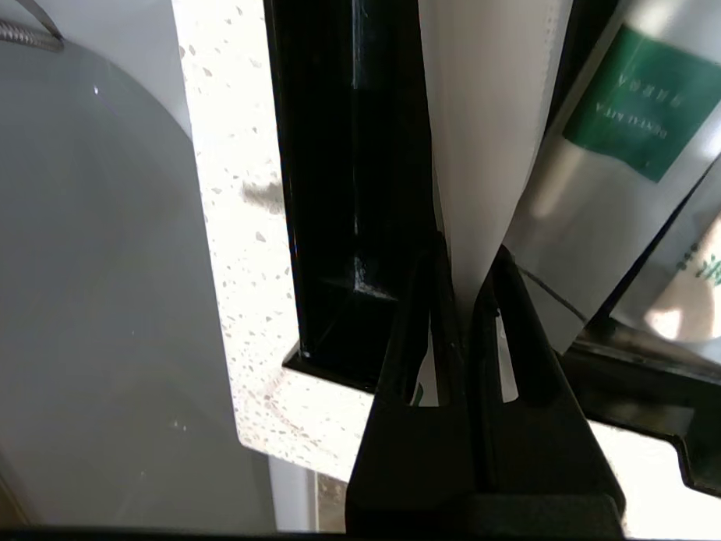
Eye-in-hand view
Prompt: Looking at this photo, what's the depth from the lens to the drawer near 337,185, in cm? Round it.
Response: About 16 cm.

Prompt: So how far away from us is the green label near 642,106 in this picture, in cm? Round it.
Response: It's about 11 cm away.

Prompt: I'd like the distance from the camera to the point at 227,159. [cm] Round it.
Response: Its depth is about 20 cm.

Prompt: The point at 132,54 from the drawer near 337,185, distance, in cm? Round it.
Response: I get 41 cm.

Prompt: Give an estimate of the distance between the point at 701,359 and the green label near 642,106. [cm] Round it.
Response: It comes to 9 cm.

